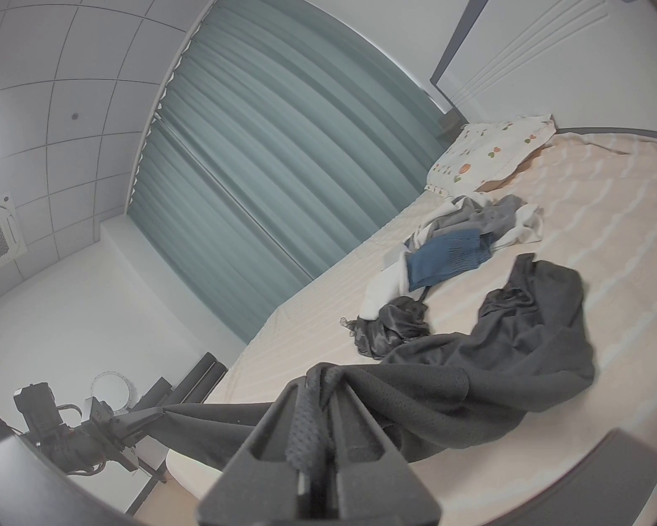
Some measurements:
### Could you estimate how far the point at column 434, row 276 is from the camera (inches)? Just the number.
18.2

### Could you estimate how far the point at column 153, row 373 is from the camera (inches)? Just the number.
76.6

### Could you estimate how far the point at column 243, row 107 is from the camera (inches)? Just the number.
59.3

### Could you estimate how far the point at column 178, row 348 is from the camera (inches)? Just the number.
92.5

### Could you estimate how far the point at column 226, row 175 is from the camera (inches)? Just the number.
71.8

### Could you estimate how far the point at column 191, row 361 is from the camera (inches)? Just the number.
93.6

